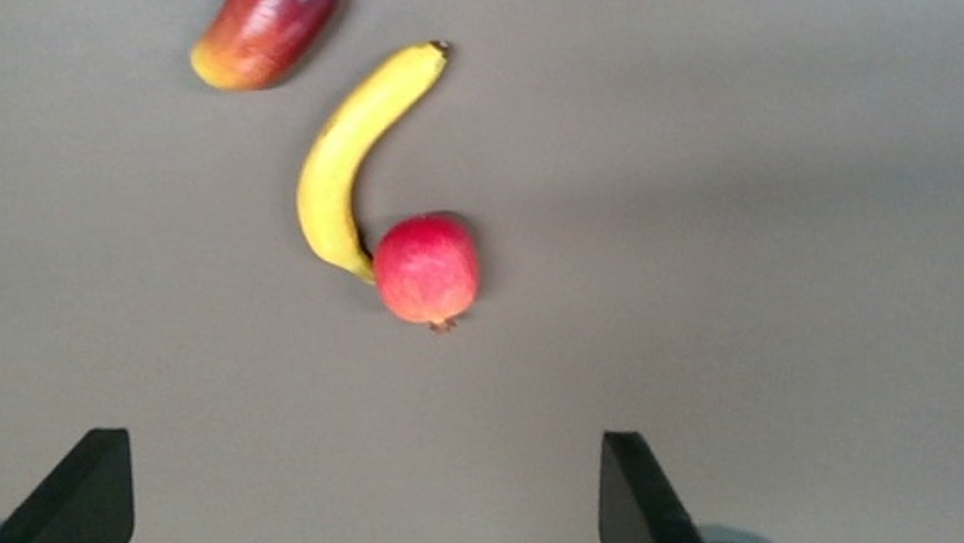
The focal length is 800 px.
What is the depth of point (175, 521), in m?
0.69
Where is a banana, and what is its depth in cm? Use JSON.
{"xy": [405, 75], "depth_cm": 56.9}
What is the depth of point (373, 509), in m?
0.67
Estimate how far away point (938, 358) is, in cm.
61.0
